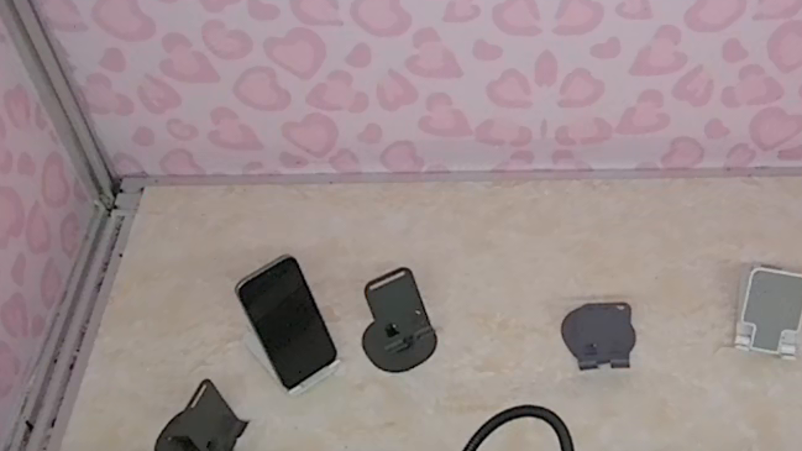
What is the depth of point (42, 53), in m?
1.070
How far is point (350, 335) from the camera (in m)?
1.066
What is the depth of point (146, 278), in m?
1.129
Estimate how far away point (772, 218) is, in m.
1.199
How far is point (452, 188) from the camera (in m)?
1.220
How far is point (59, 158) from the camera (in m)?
1.167
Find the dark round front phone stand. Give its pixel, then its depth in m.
(199, 441), 0.922 m
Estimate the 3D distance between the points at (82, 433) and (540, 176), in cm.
63.8
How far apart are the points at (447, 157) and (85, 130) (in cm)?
46.2
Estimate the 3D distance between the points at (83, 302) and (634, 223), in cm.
69.1
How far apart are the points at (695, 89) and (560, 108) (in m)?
0.171
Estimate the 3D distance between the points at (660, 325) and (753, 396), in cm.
13.1
